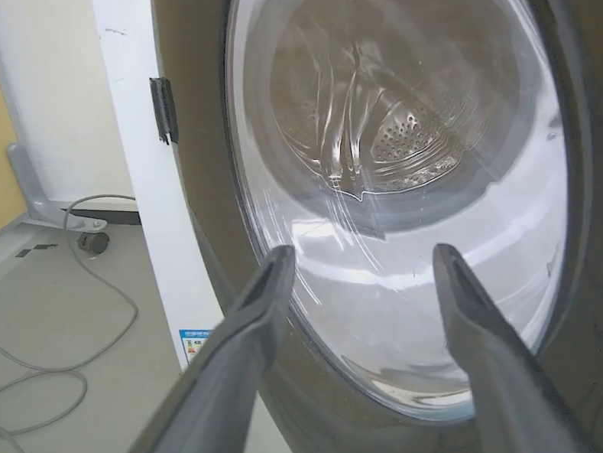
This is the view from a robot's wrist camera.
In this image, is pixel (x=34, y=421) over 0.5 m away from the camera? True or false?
true
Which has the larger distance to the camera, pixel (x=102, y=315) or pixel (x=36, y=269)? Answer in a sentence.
It's pixel (x=36, y=269).
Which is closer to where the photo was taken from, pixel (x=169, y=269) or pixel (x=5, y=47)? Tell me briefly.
Pixel (x=169, y=269), I think.
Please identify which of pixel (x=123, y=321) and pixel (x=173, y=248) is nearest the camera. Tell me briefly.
Should be pixel (x=173, y=248).
